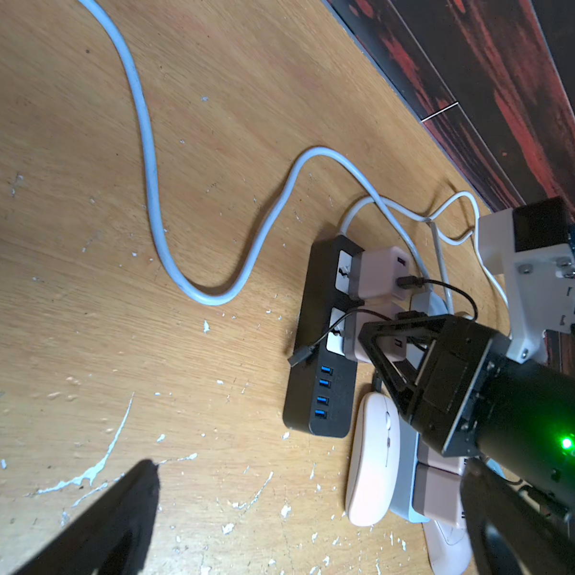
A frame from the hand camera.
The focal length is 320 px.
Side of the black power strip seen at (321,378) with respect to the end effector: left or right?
right
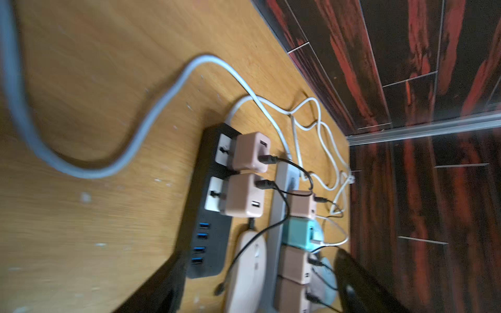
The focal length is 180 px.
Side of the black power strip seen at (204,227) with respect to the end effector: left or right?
left
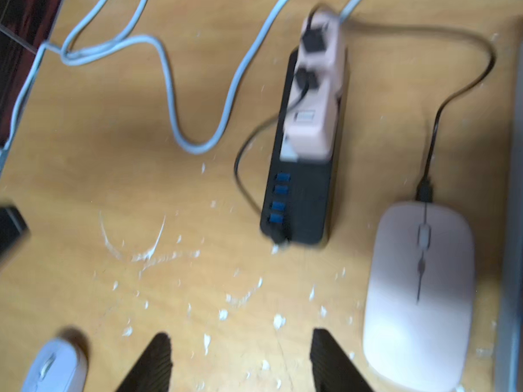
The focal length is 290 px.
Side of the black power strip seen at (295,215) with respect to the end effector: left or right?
right
